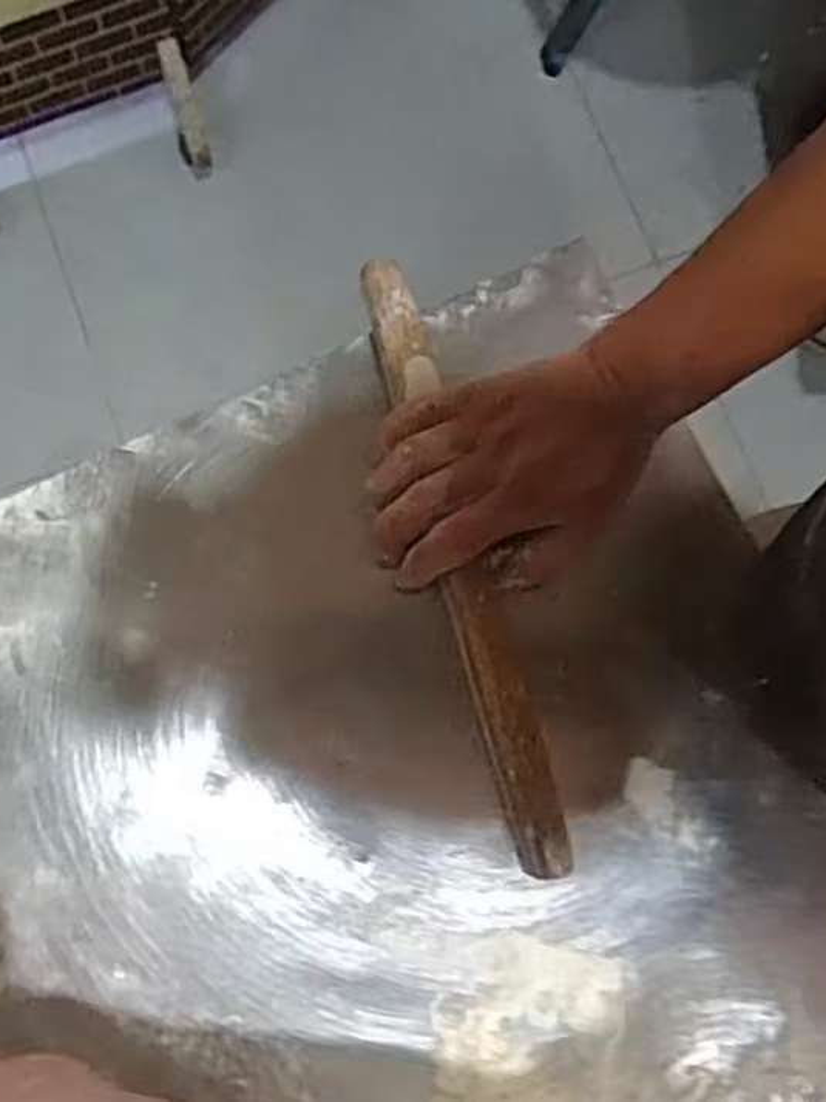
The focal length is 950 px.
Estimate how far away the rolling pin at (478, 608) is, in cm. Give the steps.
Edge pixels: (377, 261), (553, 878)
Physical size: about 31.4 cm
Size in pixels = sqrt((553 - 377)^2 + (878 - 261)^2) = 642 px
Depth = focal length * physical size / size in pixels = 950 * 31.4 / 642 = 46.5 cm
